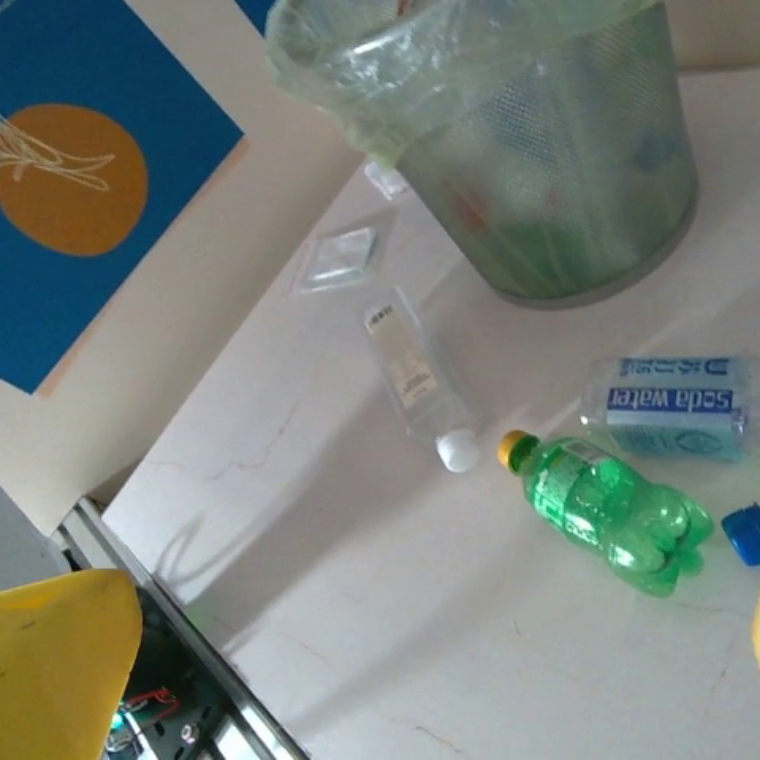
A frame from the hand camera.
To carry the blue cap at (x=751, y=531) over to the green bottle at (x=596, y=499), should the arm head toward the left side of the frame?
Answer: yes
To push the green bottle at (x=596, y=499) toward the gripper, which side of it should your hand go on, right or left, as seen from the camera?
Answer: right
